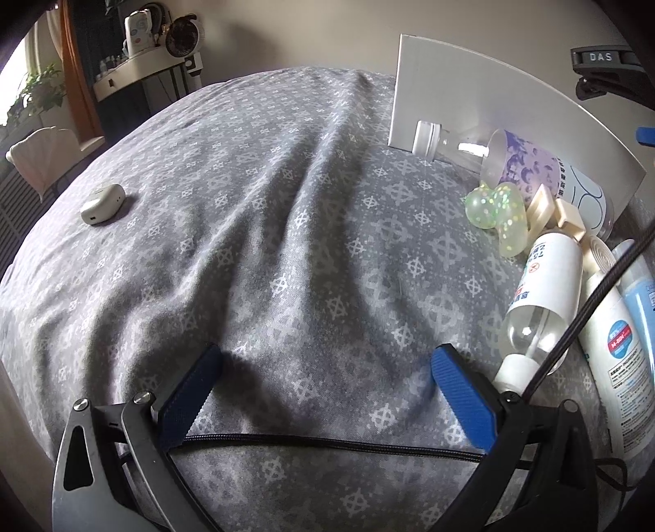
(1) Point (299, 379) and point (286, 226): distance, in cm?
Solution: ~9.7 cm
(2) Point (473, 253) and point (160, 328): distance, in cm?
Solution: ~19.6 cm
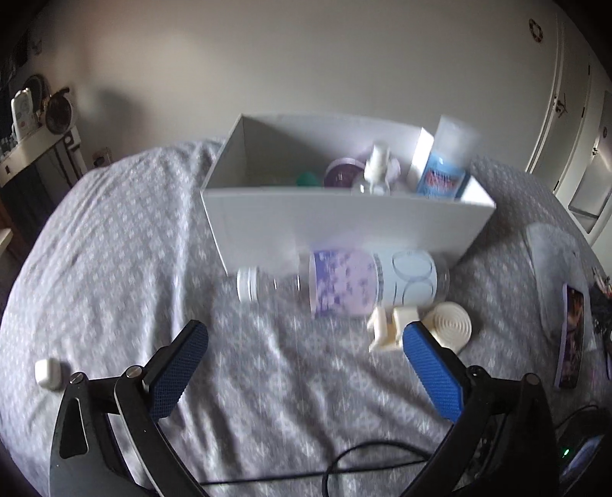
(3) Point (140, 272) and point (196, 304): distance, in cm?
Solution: ~10.1 cm
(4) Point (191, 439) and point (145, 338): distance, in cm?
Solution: ~11.1 cm
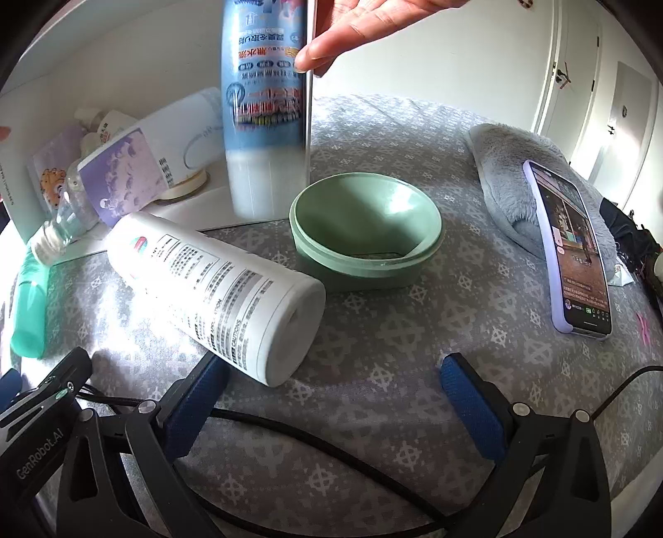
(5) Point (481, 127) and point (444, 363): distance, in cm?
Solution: ~30.3 cm
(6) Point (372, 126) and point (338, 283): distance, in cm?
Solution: ~27.9 cm
